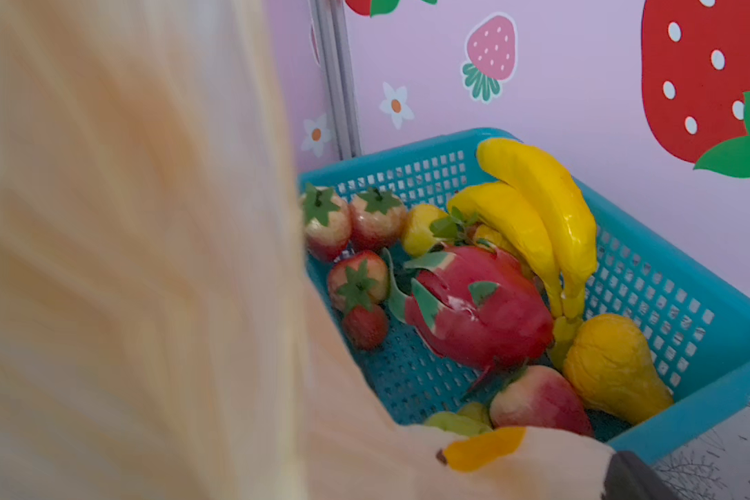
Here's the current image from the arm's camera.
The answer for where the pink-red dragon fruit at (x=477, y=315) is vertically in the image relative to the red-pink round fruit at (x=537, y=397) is up.
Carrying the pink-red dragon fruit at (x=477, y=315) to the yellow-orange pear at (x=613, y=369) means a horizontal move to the right in the frame.
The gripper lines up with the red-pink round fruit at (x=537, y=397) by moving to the right.
